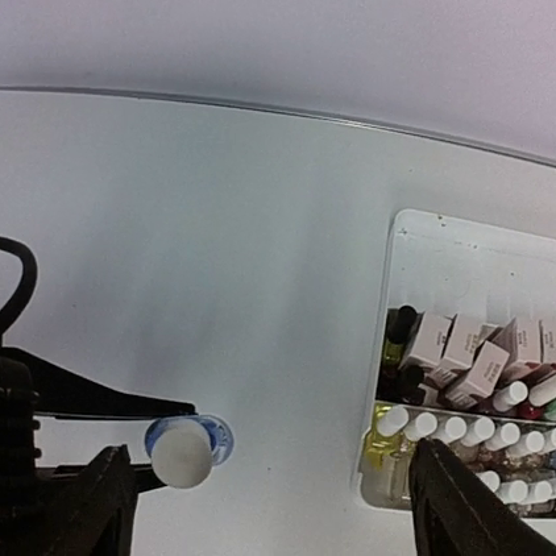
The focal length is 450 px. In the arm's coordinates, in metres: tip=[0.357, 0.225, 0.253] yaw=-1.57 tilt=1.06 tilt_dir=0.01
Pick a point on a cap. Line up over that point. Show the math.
Cap: at (181, 456)
Where the gripper would land: (276, 502)
Gap right in the image ≈ -0.028 m
Gap up in the image ≈ 0.008 m
Image right, in the arm's axes = (cos(yaw), sin(yaw)) = (cos(-1.57), sin(-1.57)) = (0.001, -1.000)
Image up, in the arm's axes = (-sin(yaw), cos(yaw)) = (1.000, 0.001)
Move = gap right * image right + gap up * image up = -0.028 * (0.001, -1.000) + 0.008 * (1.000, 0.001) = (0.008, 0.028) m
Goal = tip + move = (0.357, 0.225) + (0.008, 0.028) = (0.365, 0.253) m
Distance to move = sqrt(0.008^2 + 0.028^2) = 0.029 m
Lined up already (within 0.02 m)? 0.029 >= 0.02, so no
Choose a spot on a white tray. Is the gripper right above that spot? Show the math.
White tray: at (449, 265)
Where the gripper would land: (276, 502)
Gap right in the image ≈ 0.173 m
Gap up in the image ≈ 0.204 m
Image right, in the arm's axes = (cos(yaw), sin(yaw)) = (cos(-1.57), sin(-1.57)) = (0.001, -1.000)
Image up, in the arm's axes = (-sin(yaw), cos(yaw)) = (1.000, 0.001)
Move = gap right * image right + gap up * image up = 0.173 * (0.001, -1.000) + 0.204 * (1.000, 0.001) = (0.204, -0.173) m
Goal = tip + move = (0.357, 0.225) + (0.204, -0.173) = (0.561, 0.052) m
Distance to move = sqrt(0.204^2 + (-0.173)^2) = 0.267 m
Lined up (within 0.02 m)? 0.267 >= 0.02, so no
